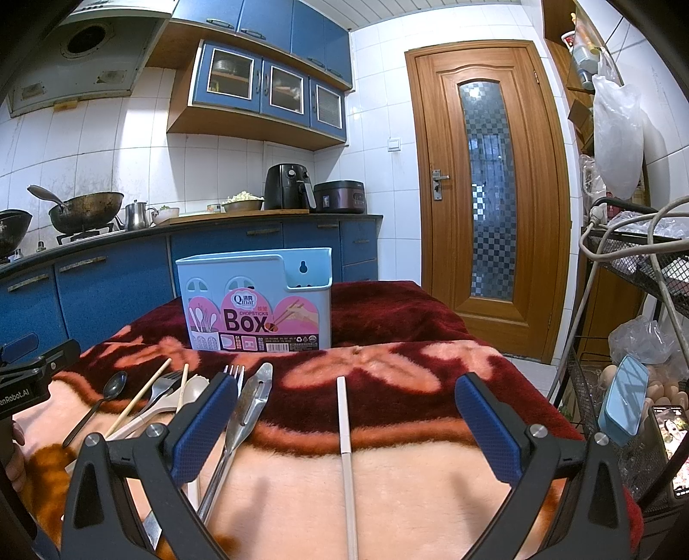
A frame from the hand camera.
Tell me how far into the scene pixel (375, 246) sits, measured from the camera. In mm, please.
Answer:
1614 millimetres
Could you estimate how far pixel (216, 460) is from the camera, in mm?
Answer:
131 millimetres
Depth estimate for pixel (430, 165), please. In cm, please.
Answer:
131.4 centimetres
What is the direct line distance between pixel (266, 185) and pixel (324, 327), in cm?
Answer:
122.9 centimetres
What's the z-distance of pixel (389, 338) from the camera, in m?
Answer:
0.340 metres
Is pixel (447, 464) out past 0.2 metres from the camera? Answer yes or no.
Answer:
No
